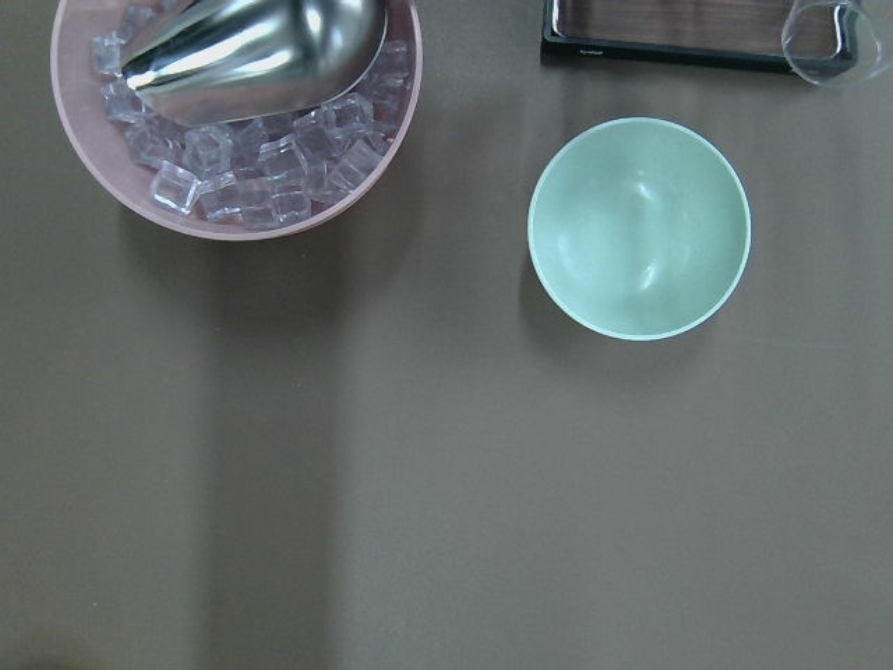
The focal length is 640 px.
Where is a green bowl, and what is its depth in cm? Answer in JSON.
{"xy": [639, 229], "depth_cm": 43.9}
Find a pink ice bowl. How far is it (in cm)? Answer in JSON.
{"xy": [98, 168], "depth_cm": 34.8}
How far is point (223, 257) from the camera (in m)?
0.440
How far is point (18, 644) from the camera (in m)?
0.430
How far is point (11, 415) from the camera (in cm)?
43.4
